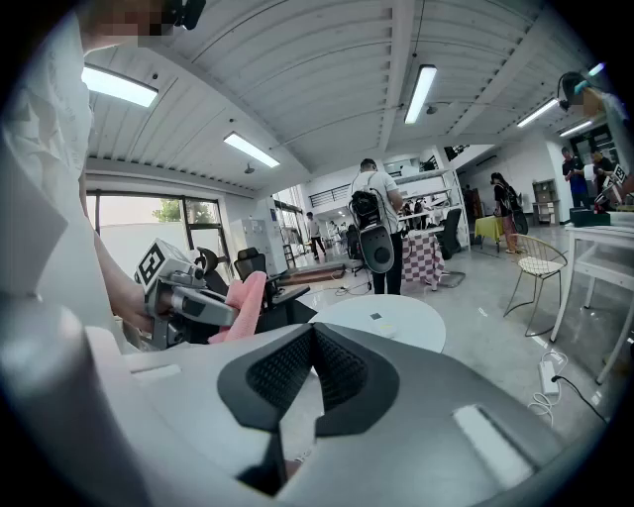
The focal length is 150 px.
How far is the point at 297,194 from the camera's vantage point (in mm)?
5165

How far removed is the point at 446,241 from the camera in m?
1.546

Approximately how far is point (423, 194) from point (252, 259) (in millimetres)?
3787

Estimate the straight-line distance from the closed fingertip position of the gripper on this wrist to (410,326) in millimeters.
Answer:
479

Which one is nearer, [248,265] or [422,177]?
[248,265]

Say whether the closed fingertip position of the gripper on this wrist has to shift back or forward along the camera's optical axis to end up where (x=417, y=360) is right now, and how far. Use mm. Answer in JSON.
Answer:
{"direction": "back", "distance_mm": 54}

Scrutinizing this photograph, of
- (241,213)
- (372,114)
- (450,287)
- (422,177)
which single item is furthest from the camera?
(241,213)

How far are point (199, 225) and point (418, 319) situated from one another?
3841 mm

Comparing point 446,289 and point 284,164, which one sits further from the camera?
point 284,164

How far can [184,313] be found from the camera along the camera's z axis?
15.7 cm

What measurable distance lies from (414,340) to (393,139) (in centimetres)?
409.6

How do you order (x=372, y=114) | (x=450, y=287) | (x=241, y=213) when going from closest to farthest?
(x=450, y=287)
(x=372, y=114)
(x=241, y=213)

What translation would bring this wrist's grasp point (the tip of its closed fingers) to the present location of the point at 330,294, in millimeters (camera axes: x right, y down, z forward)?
(273, 766, 2466)

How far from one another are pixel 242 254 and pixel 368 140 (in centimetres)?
365.8

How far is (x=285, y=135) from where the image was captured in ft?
7.713

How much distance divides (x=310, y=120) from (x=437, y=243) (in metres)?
2.707

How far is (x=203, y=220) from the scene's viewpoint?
2.926 meters

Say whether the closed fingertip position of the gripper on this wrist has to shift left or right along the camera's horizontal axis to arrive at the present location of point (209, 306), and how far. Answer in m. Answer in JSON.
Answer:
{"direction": "left", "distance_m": 0.131}

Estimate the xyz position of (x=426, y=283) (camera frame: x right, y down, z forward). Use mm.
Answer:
(1637, 520, 1876)

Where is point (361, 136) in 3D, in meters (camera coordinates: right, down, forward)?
(1.010, -2.487, 2.770)

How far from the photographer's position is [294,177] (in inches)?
155.82

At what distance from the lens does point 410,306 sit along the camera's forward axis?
0.512 metres

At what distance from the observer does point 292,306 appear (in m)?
0.873

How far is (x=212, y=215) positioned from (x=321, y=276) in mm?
3045

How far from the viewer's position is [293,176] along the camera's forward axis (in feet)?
12.982

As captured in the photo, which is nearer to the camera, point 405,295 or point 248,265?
point 405,295

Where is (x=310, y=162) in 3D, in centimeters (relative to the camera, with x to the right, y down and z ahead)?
(-12.7, -226.3, 362.8)
